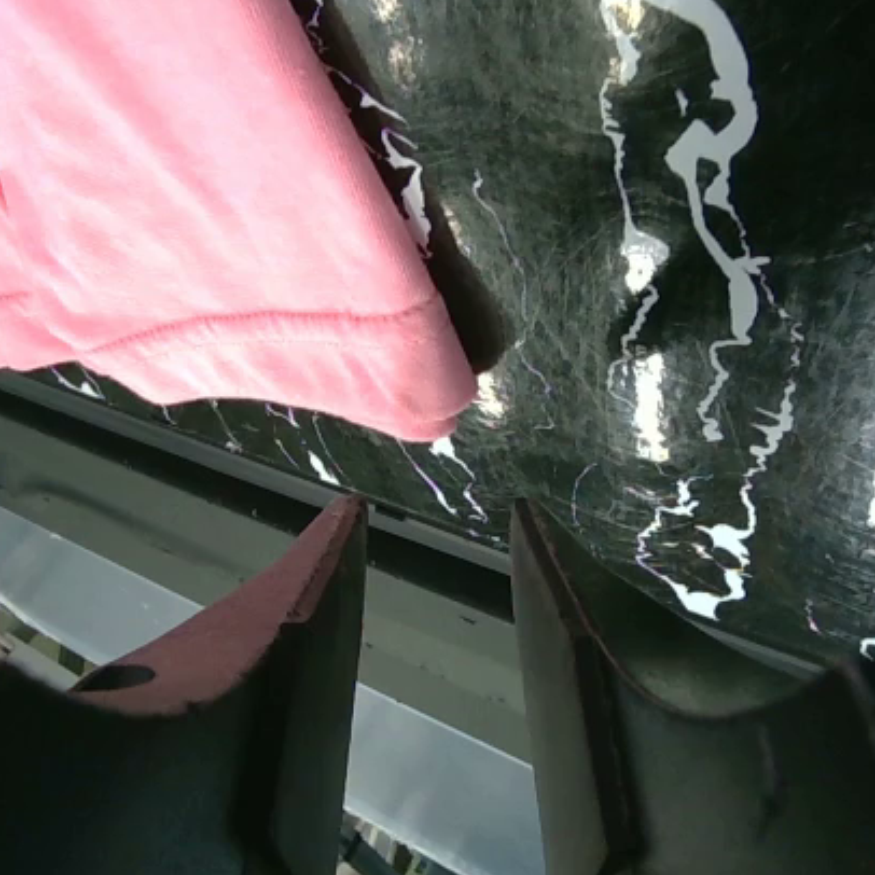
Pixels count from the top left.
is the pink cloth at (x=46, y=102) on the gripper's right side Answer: no
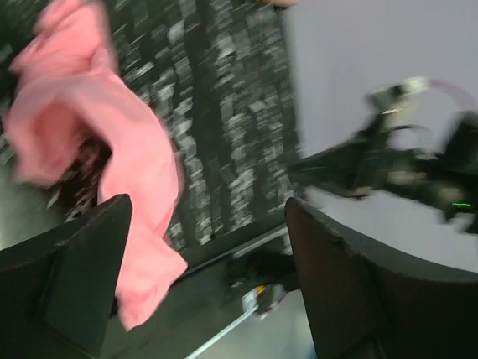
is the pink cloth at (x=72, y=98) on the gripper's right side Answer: no
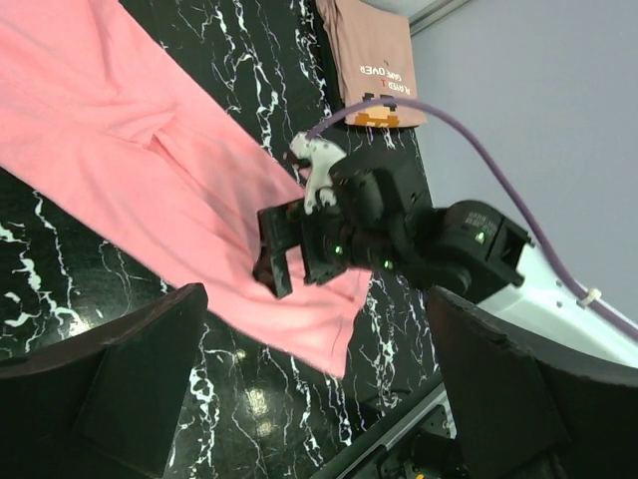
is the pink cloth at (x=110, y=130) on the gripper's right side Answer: no
